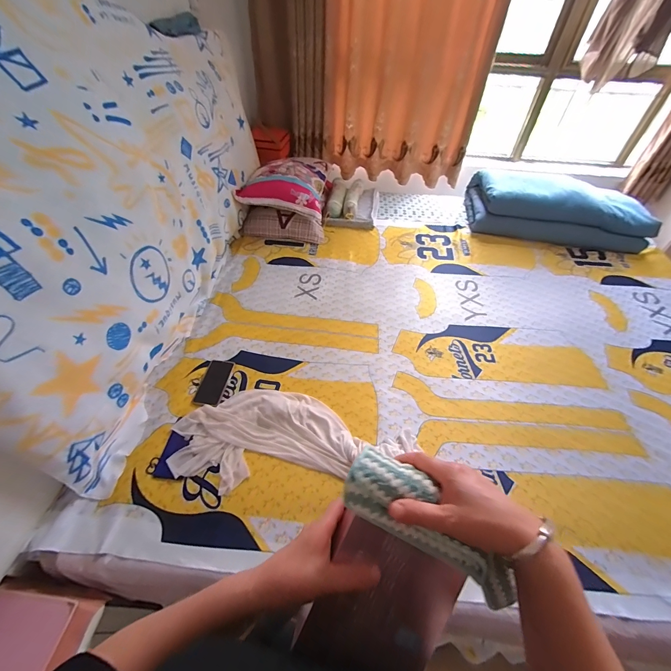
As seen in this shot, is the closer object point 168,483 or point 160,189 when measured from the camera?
point 168,483

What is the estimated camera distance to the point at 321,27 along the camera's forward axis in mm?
1871

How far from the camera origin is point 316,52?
6.365ft

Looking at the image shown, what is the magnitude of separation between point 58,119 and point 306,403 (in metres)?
0.895

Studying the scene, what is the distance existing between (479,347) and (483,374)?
0.403 ft

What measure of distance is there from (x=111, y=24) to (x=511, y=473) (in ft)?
5.331

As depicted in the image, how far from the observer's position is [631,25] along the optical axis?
1.625 metres

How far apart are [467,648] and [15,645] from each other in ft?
3.434

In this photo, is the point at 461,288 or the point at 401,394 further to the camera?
the point at 461,288

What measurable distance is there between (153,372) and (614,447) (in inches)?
55.50

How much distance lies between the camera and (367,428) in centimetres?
91.0

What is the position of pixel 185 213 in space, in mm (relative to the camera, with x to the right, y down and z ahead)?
(-513, -416, 1083)

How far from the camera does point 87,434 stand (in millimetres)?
768

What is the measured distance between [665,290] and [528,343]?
88.6 centimetres

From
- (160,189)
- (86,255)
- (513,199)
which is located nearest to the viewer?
(86,255)

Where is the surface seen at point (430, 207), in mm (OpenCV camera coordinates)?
(580, -780, 1929)

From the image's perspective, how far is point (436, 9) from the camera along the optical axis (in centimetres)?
184.6

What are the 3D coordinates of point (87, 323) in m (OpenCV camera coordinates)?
(-0.580, -0.028, 0.739)

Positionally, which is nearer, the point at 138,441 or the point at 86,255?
the point at 86,255

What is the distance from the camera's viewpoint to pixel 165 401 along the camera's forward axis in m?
0.941

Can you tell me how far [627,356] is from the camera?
3.822 ft

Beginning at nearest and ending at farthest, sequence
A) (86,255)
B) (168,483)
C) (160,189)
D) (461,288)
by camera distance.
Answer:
1. (86,255)
2. (168,483)
3. (160,189)
4. (461,288)

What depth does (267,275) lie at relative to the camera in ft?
4.507
